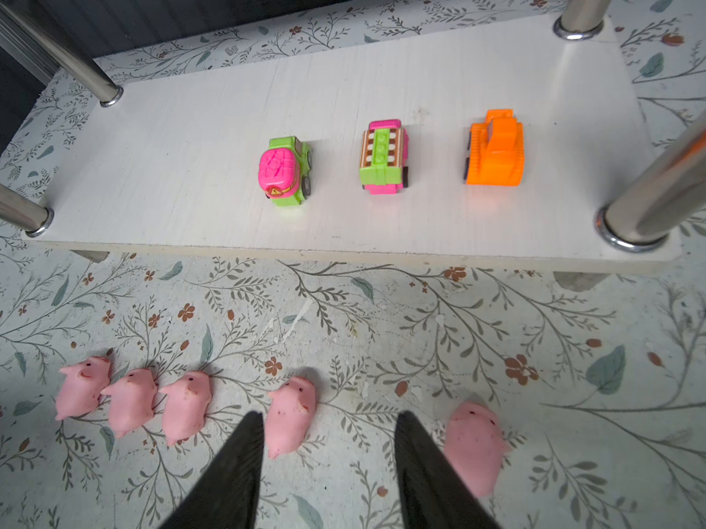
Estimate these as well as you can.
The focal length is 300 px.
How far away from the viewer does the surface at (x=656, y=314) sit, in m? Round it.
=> 0.21 meters
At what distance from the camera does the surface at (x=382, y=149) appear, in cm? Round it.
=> 18 centimeters
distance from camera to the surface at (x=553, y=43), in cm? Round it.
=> 23 centimeters
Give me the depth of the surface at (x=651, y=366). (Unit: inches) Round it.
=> 8 inches
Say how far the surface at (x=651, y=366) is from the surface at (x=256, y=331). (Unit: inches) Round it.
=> 11 inches
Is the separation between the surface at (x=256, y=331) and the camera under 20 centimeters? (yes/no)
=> no
